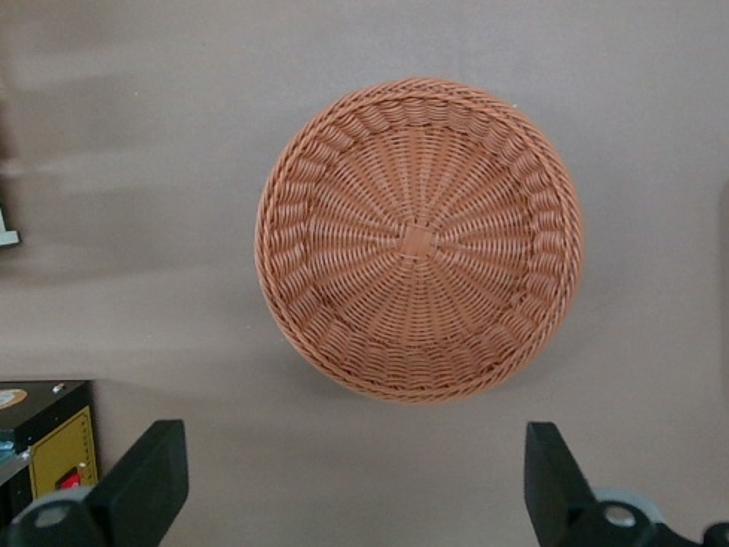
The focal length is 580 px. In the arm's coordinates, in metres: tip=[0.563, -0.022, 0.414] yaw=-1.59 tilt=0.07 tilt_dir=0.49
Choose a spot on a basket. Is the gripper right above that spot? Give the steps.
Basket: at (418, 240)
Going straight down, the gripper lands at: (403, 256)
Gap right in the picture ≈ 0.014 m
Gap up in the picture ≈ 0.015 m
Picture right, in the arm's axes = (cos(yaw), sin(yaw)) = (cos(-1.59), sin(-1.59)) = (-0.019, -1.000)
Picture up, in the arm's axes = (-sin(yaw), cos(yaw)) = (1.000, -0.019)
Move = gap right · picture right + gap up · picture up = 0.014 · (-0.019, -1.000) + 0.015 · (1.000, -0.019) = (0.015, -0.014) m
Goal = tip + move = (0.563, -0.022) + (0.015, -0.014) = (0.578, -0.036) m
Length of the move = √(0.015² + (-0.014)²) = 0.021 m
Lined up (within 0.02 m)? 0.021 ≥ 0.02, so no
